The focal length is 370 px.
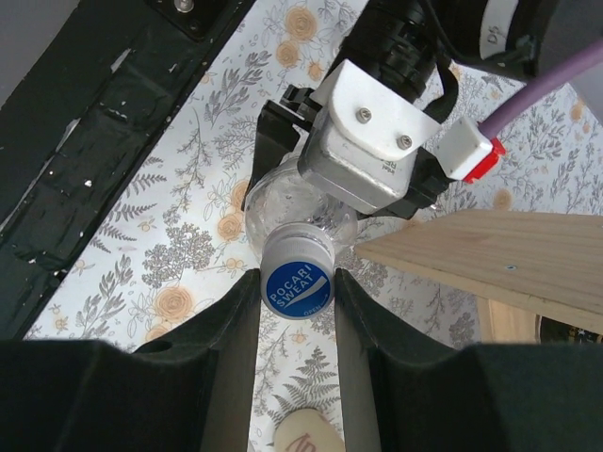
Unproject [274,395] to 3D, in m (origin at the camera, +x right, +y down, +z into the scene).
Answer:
(-0.006, 0.040, 0.088)

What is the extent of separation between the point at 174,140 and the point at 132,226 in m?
0.102

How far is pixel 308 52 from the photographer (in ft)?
1.456

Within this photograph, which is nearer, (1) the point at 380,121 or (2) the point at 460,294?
(1) the point at 380,121

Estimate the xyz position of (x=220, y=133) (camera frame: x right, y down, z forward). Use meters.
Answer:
(-0.091, -0.109, 0.415)

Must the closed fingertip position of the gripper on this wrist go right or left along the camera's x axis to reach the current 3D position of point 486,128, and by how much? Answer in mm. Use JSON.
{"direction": "right", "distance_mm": 68}

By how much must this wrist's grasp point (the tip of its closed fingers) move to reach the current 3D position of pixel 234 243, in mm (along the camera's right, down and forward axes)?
(-78, -4, 283)

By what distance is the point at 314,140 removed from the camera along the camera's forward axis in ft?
0.473

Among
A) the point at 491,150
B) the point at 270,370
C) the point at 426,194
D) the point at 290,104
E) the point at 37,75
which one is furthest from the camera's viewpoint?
the point at 37,75

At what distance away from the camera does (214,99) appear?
0.409 m

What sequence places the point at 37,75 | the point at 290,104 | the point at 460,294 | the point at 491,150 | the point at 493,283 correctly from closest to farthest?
the point at 491,150, the point at 290,104, the point at 493,283, the point at 37,75, the point at 460,294

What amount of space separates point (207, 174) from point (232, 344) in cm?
36.0

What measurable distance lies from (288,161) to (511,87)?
0.539m

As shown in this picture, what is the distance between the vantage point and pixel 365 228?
0.495m

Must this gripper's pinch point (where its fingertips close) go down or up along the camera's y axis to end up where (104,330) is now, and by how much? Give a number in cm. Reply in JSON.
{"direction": "down", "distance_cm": 8.8}

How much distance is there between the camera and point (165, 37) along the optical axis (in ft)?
1.270

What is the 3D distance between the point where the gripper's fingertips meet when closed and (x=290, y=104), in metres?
0.133

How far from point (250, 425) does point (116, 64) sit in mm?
409

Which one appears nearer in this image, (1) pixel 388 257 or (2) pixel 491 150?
(2) pixel 491 150

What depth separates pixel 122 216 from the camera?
0.386 meters

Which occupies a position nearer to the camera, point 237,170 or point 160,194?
point 160,194

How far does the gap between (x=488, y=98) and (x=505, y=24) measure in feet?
1.480

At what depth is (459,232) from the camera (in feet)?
1.462

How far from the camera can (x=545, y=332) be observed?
0.312 meters

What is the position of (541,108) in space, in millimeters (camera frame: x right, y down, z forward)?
(392, -199, 599)

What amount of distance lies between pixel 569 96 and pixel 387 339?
74.1 cm

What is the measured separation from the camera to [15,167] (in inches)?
13.69
